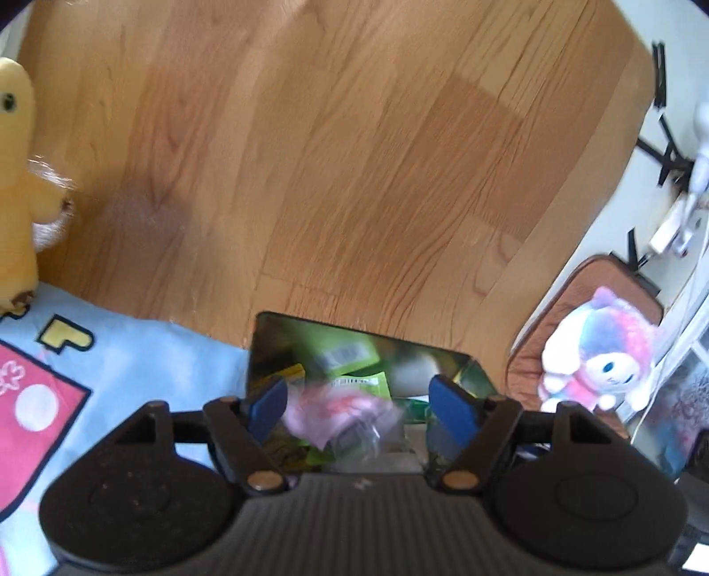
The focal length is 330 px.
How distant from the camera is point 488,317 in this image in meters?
0.410

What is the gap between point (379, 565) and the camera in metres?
0.038

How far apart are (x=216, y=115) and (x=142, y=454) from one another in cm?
28.0

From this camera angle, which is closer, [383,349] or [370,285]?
[383,349]

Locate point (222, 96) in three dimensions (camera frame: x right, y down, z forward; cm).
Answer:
(-12.2, -18.1, 22.6)

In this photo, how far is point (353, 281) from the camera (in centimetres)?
35.2

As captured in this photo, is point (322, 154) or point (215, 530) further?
point (322, 154)

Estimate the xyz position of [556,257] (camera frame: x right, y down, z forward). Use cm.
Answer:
(24.7, -6.0, 36.7)

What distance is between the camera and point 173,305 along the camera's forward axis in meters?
0.279

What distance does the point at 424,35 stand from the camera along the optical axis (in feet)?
0.690

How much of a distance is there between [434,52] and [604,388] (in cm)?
43.5

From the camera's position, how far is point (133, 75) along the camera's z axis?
7.50 inches

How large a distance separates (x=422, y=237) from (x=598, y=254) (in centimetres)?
26.7

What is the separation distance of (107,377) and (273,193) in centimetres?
21.7

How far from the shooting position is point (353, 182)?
11.51 inches

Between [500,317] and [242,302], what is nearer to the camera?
[242,302]

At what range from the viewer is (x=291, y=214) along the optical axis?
11.91 inches

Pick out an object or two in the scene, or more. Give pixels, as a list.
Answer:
- clear snack box [266,350]
- blurred pink packet [337,410]
